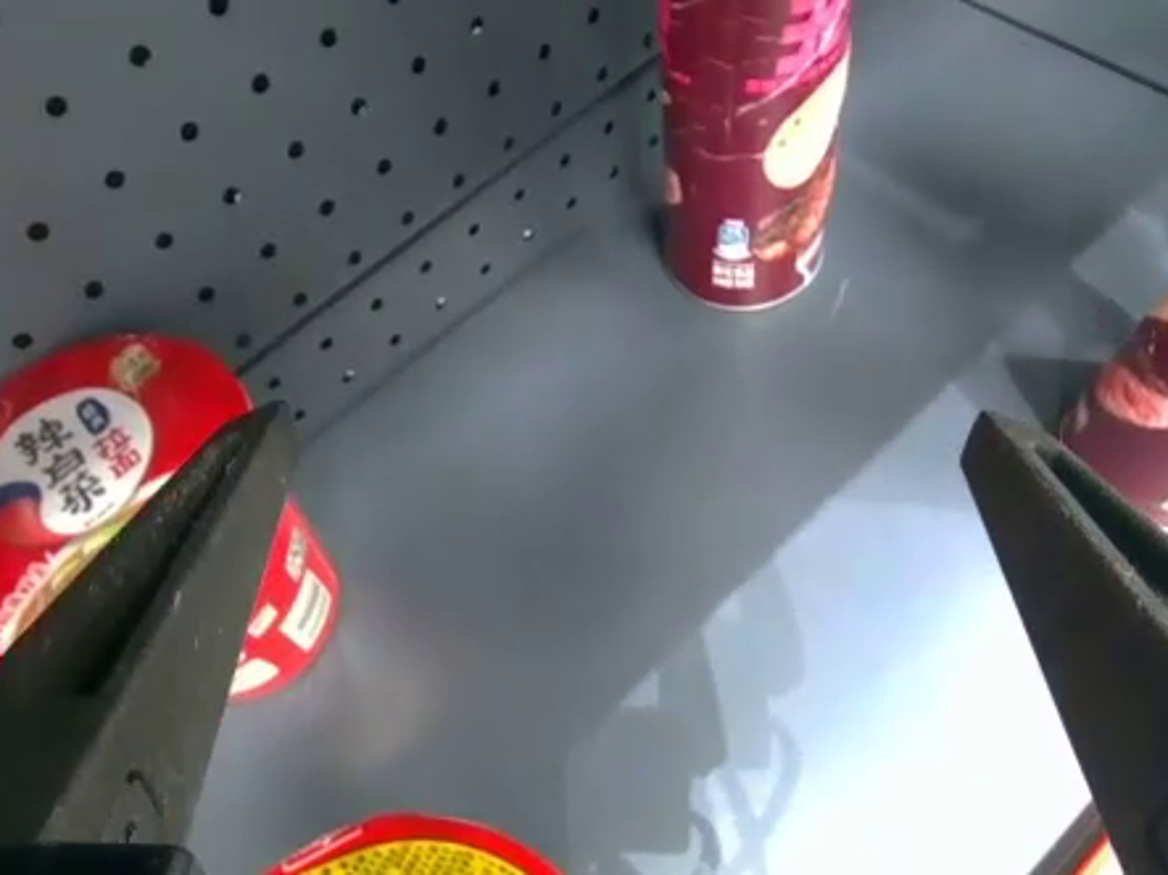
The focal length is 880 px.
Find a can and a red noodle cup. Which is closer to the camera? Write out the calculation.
Can: at (752, 51), depth ≈ 25.3 cm
Red noodle cup: at (412, 871), depth ≈ 17.8 cm
Compare the depths: 17.8 < 25.3
Closer to the camera: red noodle cup
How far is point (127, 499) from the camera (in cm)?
23.2
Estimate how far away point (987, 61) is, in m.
0.409
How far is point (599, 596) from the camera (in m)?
0.311
